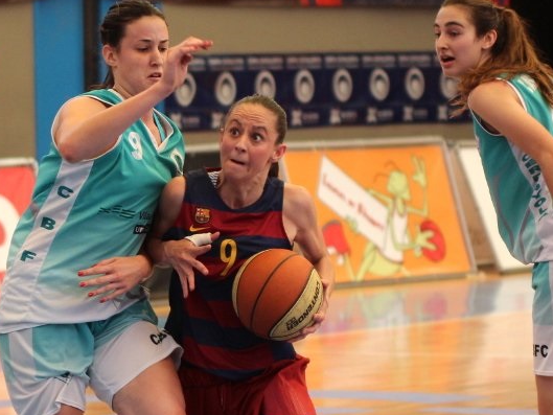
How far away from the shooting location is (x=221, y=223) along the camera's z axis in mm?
5765

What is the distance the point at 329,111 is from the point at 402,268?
12.7ft

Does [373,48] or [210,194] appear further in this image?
[373,48]

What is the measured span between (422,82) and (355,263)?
5276 mm

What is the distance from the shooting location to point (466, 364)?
1268 centimetres

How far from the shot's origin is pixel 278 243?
5787 millimetres

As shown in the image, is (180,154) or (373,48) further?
(373,48)

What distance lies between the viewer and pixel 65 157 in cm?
562

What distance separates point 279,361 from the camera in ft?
18.9

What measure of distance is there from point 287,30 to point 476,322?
24.6ft

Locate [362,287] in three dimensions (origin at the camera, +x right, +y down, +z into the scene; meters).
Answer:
(0.80, 0.75, 18.36)

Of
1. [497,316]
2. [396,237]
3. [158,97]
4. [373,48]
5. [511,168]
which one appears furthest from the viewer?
[373,48]

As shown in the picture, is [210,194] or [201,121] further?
[201,121]

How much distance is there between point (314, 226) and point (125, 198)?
0.59 m

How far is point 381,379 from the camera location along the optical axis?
12.0 m

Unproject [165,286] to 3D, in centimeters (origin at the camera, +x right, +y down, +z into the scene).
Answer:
(-96, 69, 1693)

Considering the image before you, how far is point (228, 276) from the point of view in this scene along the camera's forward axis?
5.71 m

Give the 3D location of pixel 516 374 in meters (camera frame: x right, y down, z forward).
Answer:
(1.48, 1.03, 12.12)

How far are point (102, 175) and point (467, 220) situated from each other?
48.7 feet

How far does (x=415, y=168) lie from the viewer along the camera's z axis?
19.5 meters

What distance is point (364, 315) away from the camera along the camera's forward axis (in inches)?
629

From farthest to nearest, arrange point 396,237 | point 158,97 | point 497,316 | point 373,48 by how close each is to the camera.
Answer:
point 373,48 → point 396,237 → point 497,316 → point 158,97

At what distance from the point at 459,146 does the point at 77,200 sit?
14781 mm
